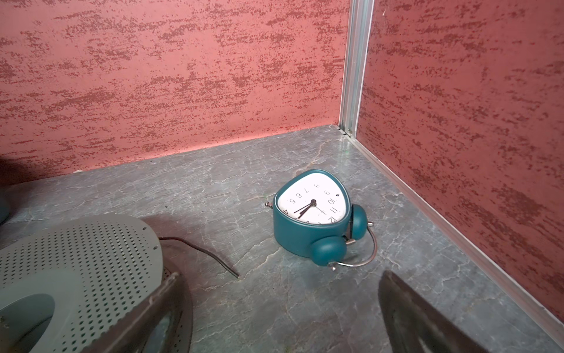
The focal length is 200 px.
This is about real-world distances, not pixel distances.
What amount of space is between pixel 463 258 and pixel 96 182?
56.6cm

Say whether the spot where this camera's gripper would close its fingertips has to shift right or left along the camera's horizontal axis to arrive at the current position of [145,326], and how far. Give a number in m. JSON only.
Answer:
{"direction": "left", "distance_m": 0.047}

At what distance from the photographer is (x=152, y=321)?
75mm

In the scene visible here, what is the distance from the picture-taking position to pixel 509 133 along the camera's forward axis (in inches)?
8.29

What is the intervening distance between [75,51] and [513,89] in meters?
0.604

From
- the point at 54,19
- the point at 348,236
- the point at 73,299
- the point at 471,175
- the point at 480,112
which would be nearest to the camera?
the point at 73,299

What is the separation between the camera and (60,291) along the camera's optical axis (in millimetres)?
151

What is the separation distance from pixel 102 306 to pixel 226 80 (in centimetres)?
37.5

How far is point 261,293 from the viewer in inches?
7.80

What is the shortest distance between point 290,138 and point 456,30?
289 millimetres

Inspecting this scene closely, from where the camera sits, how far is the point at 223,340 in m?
0.172

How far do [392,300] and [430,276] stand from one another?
0.163 meters

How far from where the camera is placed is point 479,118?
0.771ft

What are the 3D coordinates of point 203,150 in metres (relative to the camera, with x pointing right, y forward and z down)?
(-0.162, 0.429, -0.042)

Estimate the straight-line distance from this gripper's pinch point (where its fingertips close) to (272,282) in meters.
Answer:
0.125

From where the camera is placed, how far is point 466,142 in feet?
0.832

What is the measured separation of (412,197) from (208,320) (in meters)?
0.282

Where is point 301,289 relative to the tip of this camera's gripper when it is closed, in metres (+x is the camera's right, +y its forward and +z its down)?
(0.024, 0.104, 0.060)

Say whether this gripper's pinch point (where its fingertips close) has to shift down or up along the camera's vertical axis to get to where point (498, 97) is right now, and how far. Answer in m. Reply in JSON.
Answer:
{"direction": "up", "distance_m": 0.125}

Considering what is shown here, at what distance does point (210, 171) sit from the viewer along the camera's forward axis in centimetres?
36.8

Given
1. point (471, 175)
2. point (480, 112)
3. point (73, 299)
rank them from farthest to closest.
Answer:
point (471, 175)
point (480, 112)
point (73, 299)

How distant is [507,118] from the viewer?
0.210 m

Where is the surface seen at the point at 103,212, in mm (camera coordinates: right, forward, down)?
(-274, 310, 61)

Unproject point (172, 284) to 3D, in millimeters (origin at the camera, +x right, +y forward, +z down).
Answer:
(-48, 89, 47)

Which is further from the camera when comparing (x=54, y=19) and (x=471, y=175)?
(x=54, y=19)

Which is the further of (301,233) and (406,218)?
(406,218)

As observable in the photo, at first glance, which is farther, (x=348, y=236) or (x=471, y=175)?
(x=471, y=175)
